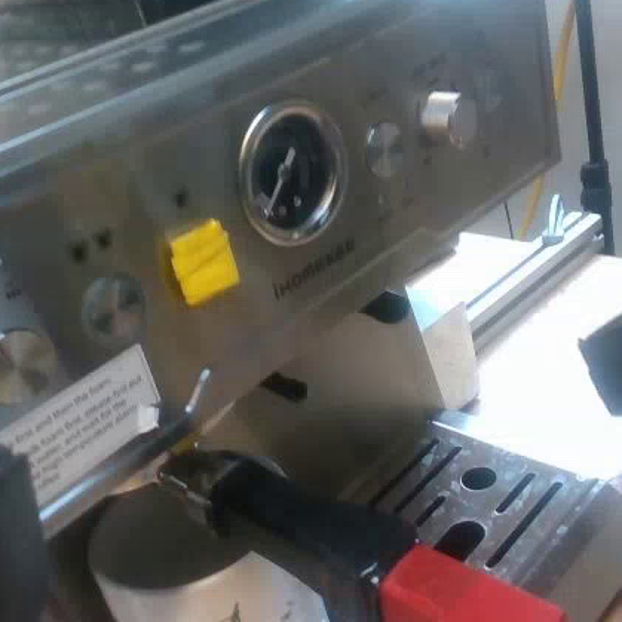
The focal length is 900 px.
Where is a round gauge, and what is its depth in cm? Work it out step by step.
Position in the image: (294, 153)
Edges: (293, 101), (293, 244)
Size in the image = 244 − 101 = 143 px
Real size ≈ 4.4 cm
Distance from the camera = focal length × real size / size in the image = 900 × 4.4 / 143 = 27.7 cm
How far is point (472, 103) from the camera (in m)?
0.337
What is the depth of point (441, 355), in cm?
59.2
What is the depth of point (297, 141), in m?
0.285
